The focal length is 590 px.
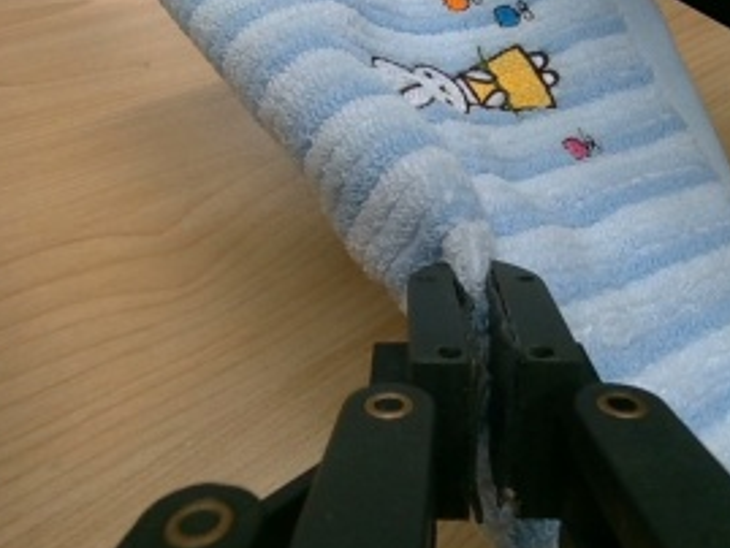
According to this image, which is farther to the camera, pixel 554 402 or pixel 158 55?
pixel 158 55

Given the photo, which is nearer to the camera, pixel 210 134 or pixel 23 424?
pixel 23 424

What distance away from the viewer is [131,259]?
19.8 cm

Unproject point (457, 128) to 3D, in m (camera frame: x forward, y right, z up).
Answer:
(0.175, 0.028, 0.043)

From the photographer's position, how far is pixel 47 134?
0.23 meters

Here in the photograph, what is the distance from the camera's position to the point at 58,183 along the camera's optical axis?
0.22 meters

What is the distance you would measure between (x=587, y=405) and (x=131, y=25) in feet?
0.95

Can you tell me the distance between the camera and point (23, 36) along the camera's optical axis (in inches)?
10.77

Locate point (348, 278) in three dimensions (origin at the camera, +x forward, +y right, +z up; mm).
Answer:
(198, -5, -1)

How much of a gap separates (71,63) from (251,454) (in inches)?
7.78

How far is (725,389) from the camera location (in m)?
0.15

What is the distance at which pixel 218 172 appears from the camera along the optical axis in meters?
0.23

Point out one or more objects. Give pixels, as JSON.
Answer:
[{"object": "striped towel", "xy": [595, 199]}]

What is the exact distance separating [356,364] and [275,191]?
0.259 ft

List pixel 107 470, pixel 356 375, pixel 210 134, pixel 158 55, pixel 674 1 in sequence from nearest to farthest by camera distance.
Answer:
pixel 107 470 → pixel 356 375 → pixel 210 134 → pixel 158 55 → pixel 674 1

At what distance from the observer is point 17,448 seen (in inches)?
6.17

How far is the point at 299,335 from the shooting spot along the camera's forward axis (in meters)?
0.18
